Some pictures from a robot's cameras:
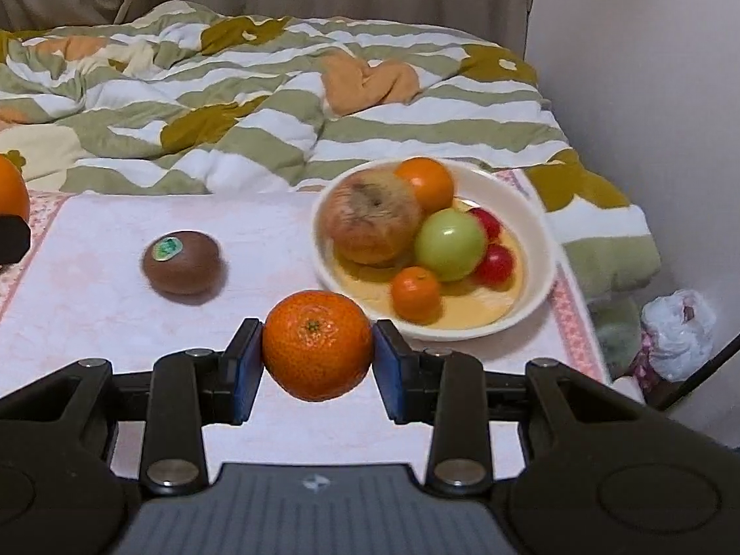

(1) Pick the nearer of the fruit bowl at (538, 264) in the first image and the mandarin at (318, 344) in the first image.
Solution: The mandarin
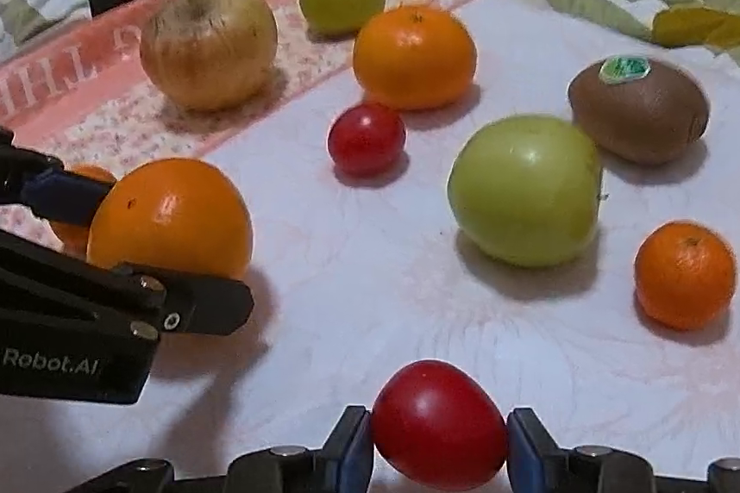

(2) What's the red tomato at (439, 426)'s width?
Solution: 3.1 centimetres
